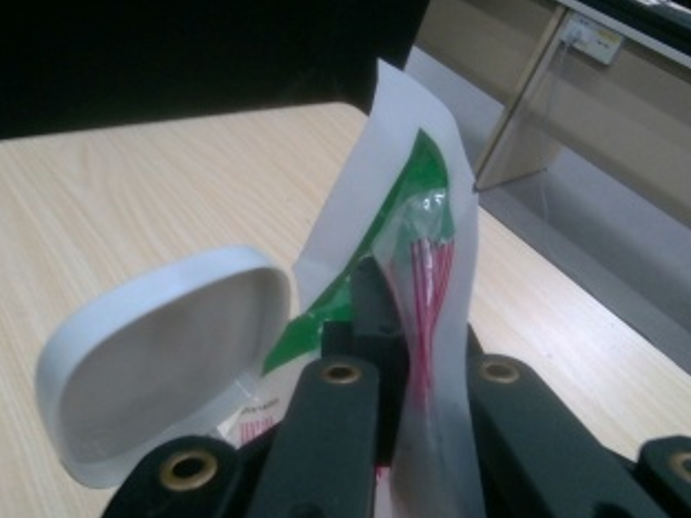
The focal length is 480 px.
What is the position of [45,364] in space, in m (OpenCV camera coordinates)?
(-0.067, 0.023, 0.106)

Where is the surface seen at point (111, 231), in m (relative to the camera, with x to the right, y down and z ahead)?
(-0.183, -0.022, 0.375)

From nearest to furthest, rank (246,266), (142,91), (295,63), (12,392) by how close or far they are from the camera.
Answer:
(246,266) < (12,392) < (142,91) < (295,63)

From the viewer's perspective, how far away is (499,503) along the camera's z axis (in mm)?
60

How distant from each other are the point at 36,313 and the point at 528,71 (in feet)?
5.04

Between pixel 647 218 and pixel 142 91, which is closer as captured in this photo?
pixel 142 91

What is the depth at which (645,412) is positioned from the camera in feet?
1.26

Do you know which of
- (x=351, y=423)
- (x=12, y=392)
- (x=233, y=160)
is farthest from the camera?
(x=233, y=160)

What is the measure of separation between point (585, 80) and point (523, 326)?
1290 millimetres

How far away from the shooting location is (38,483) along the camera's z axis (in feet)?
0.78

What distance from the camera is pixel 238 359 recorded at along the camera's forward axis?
16.8 centimetres

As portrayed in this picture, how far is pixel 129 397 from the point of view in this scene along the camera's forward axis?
13.6 cm

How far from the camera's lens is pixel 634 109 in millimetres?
1368

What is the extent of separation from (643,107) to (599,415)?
50.80 inches

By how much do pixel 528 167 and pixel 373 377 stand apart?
202.2cm

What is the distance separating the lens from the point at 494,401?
6.5cm

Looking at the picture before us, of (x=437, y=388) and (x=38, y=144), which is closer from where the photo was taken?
(x=437, y=388)

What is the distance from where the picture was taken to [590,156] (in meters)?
1.51

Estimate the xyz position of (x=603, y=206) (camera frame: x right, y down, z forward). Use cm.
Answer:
(108.6, -21.9, 202.0)

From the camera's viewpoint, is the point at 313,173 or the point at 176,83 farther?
the point at 176,83

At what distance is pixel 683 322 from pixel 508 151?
0.81m

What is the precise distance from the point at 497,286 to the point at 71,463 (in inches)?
15.36

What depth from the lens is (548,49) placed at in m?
1.43
